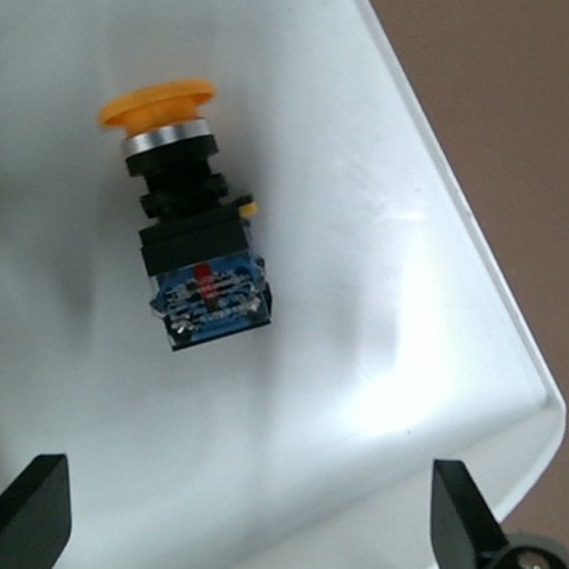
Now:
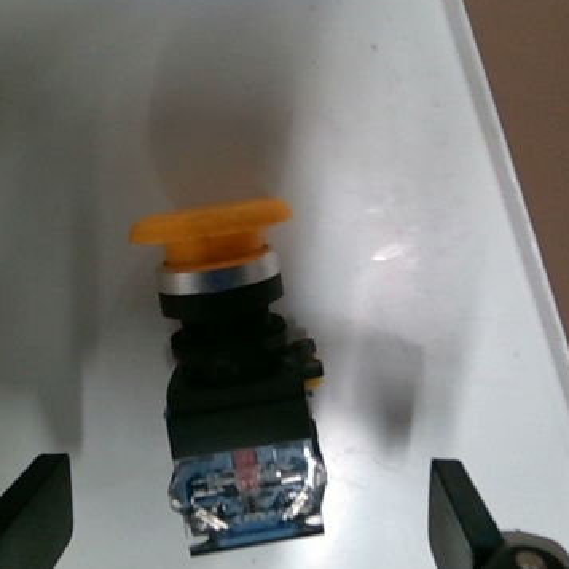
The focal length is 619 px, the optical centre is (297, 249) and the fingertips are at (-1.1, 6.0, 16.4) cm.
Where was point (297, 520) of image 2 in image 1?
[249, 315]
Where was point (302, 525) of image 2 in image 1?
[253, 318]
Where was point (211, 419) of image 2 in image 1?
[172, 242]
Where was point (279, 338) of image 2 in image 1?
[216, 181]
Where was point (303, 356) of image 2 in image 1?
[240, 196]
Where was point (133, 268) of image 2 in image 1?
[110, 158]
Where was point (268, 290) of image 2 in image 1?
[204, 146]
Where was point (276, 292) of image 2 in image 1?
[211, 148]
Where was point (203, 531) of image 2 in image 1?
[180, 334]
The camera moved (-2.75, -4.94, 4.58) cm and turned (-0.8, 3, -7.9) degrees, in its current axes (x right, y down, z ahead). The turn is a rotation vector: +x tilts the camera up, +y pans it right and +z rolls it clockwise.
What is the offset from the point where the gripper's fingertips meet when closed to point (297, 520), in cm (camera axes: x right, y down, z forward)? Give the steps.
Match in image 1: (249, 315)
Lens distortion: small
With the camera's turn undone = (249, 315) rotated by (0.8, -3, 7.9) degrees = (208, 297)
Parallax in y = 297 - 520 = -223 px
Pixels from centre = 297 - 249 = 48 px
Depth = (focal length · move down - pixels from centre · move ahead) / parallax = (619 · (-4.94) - 48 · 4.58) / (-223) = (-3057.86 - 219.84) / (-223) = -3277.7 / (-223) = 14.7 cm
Right of the camera = (x - centre x) · depth / focal length = (297 - 297) · 14.7 / 619 = 0.0 cm
Down from the camera = (y - centre y) · depth / focal length = (520 - 249) · 14.7 / 619 = 6.4 cm
From the fingertips = (right, down, depth) - fingertips = (0.0, 6.4, 14.7) - (-1.1, 6.0, 16.4) = (1.1, 0.4, -1.7) cm
Is that point where the fingertips would close? yes
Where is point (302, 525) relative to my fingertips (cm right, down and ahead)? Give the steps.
Match in image 1: (253, 318)
Lens distortion: small
With the camera's turn undone = (253, 318) rotated by (0.8, -3, 7.9) degrees = (212, 301)
Parallax in y = 301 - 525 = -224 px
Pixels from centre = 301 - 249 = 52 px
Depth = (focal length · move down - pixels from centre · move ahead) / parallax = (619 · (-4.94) - 52 · 4.58) / (-224) = (-3057.86 - 238.16) / (-224) = -3296.02 / (-224) = 14.7 cm
Right of the camera = (x - centre x) · depth / focal length = (302 - 297) · 14.7 / 619 = 0.1 cm
Down from the camera = (y - centre y) · depth / focal length = (525 - 249) · 14.7 / 619 = 6.6 cm
From the fingertips = (right, down, depth) - fingertips = (0.1, 6.6, 14.7) - (-1.1, 6.0, 16.4) = (1.2, 0.6, -1.7) cm
Is that point where the fingertips would close? yes
